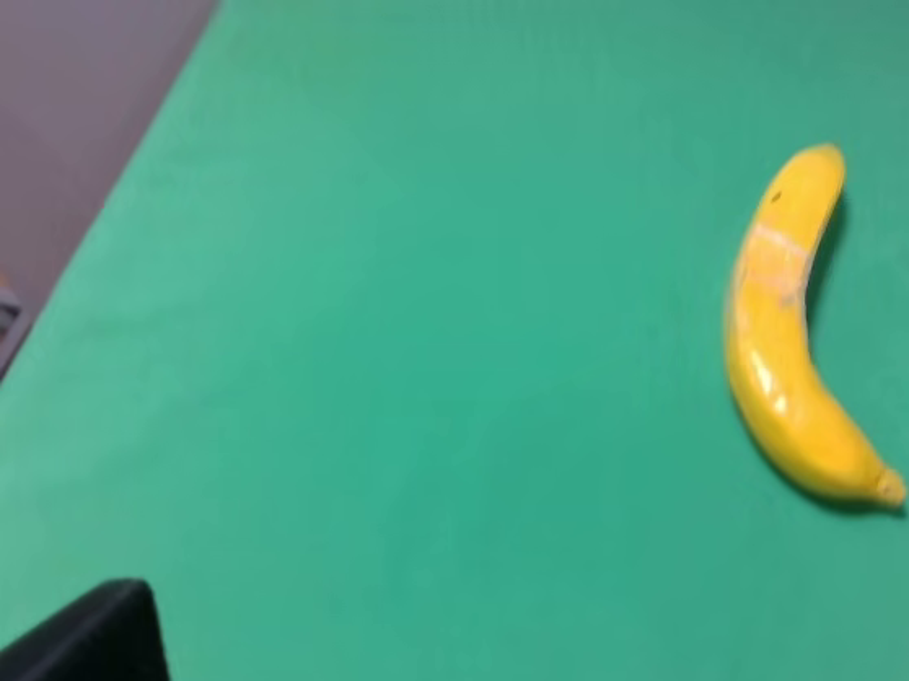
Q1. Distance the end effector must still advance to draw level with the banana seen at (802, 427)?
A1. about 24.5 cm

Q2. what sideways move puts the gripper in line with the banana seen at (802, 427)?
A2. right 10.3 cm

